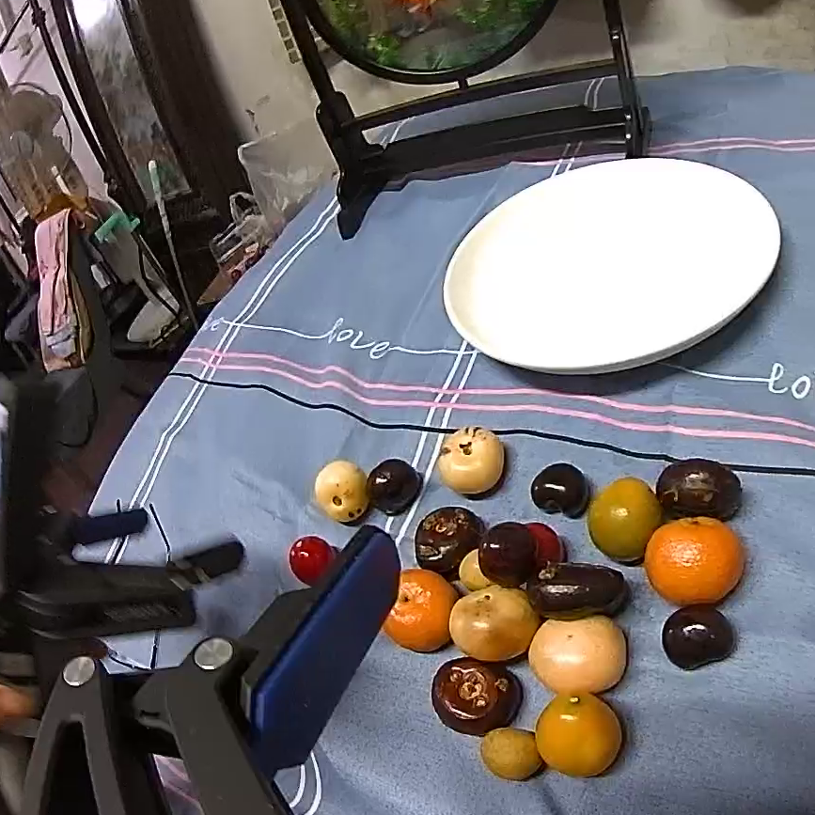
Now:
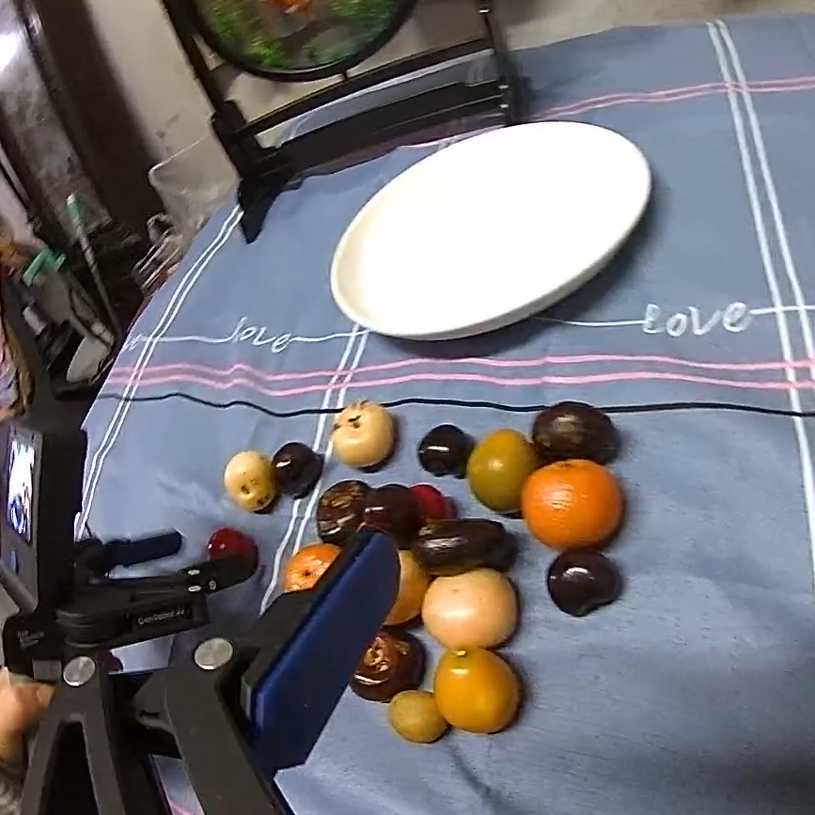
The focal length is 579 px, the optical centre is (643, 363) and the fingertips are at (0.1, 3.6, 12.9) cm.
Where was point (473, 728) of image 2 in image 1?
[571, 771]
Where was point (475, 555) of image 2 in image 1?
[595, 603]
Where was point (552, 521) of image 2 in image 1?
[679, 578]
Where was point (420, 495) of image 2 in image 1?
[536, 534]
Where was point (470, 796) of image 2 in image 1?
out of view
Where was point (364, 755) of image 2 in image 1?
[449, 786]
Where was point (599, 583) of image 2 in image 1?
[717, 641]
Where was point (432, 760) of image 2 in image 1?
[523, 797]
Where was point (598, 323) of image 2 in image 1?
[723, 376]
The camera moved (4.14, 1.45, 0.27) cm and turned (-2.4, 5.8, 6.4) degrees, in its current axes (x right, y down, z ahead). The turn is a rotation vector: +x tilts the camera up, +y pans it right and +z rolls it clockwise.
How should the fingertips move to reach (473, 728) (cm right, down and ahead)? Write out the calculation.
In image 1: (571, 771)
Lens distortion: too large to triangulate
Depth by eye: about 20.5 cm
Right of the camera: about -7.3 cm
Down from the camera: about 15.7 cm
From the fingertips = (right, down, depth) - fingertips = (-7.3, 15.7, 20.5) - (0.1, 3.6, 12.9) = (-7.4, 12.1, 7.6) cm
Between the fingers? no
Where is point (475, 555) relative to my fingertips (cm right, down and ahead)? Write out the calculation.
In image 1: (595, 603)
Lens distortion: too large to triangulate
Depth by eye: about 24.4 cm
Right of the camera: about -7.6 cm
Down from the camera: about 8.7 cm
From the fingertips = (right, down, depth) - fingertips = (-7.6, 8.7, 24.4) - (0.1, 3.6, 12.9) = (-7.7, 5.1, 11.5) cm
Between the fingers? no
